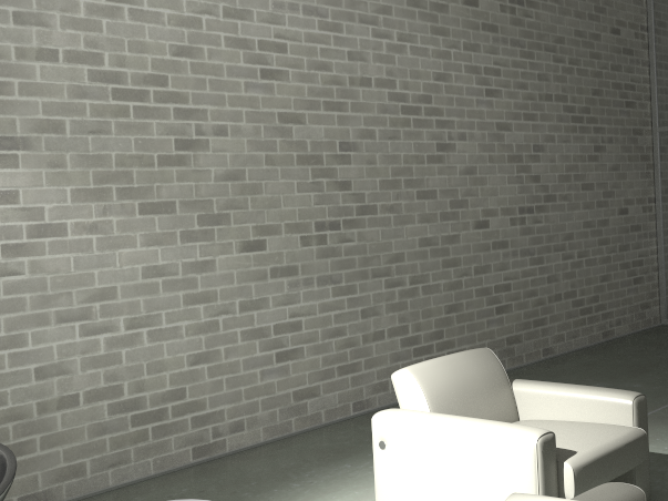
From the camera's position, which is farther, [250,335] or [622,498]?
[250,335]

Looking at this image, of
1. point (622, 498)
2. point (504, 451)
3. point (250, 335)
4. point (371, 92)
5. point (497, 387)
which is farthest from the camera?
point (371, 92)

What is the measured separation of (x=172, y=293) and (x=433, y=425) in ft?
6.74

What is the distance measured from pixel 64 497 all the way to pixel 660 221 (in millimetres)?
7007

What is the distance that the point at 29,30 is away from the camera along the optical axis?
4.88 metres

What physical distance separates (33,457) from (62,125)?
5.43 feet

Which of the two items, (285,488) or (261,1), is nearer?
(285,488)

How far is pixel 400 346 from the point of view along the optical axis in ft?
22.9

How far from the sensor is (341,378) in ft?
21.4

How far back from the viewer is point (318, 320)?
20.9ft

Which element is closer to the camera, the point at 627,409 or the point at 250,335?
the point at 627,409

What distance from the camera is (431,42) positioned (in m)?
7.27

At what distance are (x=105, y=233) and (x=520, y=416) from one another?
2323 millimetres

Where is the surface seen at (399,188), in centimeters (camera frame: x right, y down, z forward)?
(47, -44, 698)

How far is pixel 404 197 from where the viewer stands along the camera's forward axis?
7.03m

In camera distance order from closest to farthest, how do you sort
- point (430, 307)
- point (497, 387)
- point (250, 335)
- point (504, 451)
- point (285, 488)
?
1. point (504, 451)
2. point (497, 387)
3. point (285, 488)
4. point (250, 335)
5. point (430, 307)

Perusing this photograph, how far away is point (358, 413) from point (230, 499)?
1.83 meters

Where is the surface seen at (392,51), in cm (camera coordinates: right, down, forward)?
(42, -141, 694)

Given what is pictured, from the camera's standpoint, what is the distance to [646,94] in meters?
9.90

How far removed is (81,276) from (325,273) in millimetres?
1816

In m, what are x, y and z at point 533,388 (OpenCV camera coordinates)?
(0.94, 0.65, 4.60)

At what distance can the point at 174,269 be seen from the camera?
18.1ft

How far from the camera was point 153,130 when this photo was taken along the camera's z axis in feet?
17.8
